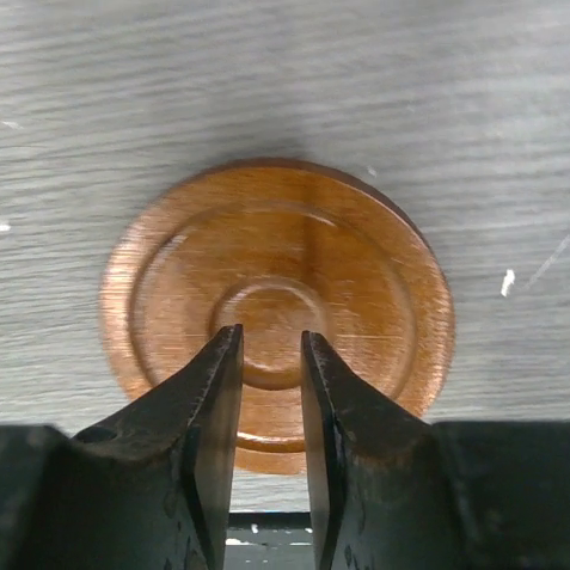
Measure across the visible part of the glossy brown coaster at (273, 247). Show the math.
Real size: about 10.8 cm
Opposite edges: (121, 384), (423, 240)
Size in pixels = sqrt((423 - 121)^2 + (384 - 240)^2) = 335 px
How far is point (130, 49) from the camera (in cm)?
13.8
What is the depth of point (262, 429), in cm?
17.6
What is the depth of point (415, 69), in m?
0.13
